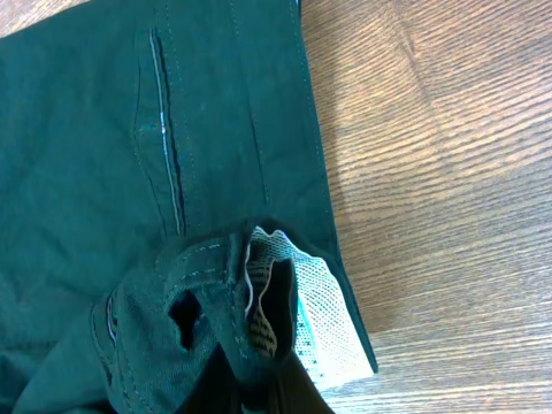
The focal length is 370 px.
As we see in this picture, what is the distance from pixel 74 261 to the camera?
0.26 m

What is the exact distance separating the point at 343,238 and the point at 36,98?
0.807 ft

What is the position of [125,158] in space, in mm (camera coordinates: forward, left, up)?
(245, 100, 33)

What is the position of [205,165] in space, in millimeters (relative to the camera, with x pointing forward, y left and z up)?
(226, 43, 26)

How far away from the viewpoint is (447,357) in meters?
0.19

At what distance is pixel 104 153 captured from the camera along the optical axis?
0.25 m

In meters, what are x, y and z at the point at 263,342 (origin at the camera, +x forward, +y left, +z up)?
(0.077, 0.003, -0.028)

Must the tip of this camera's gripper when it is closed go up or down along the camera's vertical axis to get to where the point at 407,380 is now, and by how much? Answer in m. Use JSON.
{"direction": "down", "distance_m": 0.056}

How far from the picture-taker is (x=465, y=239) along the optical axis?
0.19 m

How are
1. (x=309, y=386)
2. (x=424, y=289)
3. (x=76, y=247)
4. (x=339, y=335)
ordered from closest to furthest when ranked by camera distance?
(x=309, y=386) < (x=339, y=335) < (x=424, y=289) < (x=76, y=247)

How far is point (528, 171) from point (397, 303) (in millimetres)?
88

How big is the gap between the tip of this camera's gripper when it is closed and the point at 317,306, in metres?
0.07

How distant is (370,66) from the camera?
197 millimetres

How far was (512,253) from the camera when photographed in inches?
7.06

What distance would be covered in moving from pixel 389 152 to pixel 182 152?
0.401 ft

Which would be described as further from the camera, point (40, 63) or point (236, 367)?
point (40, 63)

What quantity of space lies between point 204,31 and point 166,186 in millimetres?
97

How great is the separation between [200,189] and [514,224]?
167 mm

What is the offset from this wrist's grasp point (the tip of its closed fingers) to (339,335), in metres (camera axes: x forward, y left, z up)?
(0.074, -0.033, -0.023)

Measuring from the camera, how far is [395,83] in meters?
0.19

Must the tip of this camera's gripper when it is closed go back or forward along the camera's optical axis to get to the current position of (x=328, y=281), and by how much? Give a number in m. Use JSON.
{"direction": "forward", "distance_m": 0.070}

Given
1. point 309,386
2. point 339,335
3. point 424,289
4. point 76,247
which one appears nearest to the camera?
point 309,386

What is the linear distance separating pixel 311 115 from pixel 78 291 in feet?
0.67

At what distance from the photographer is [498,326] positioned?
18.2 centimetres

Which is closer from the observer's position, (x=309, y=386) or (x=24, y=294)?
(x=309, y=386)

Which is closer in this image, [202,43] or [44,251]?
[202,43]

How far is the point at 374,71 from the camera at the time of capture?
197mm
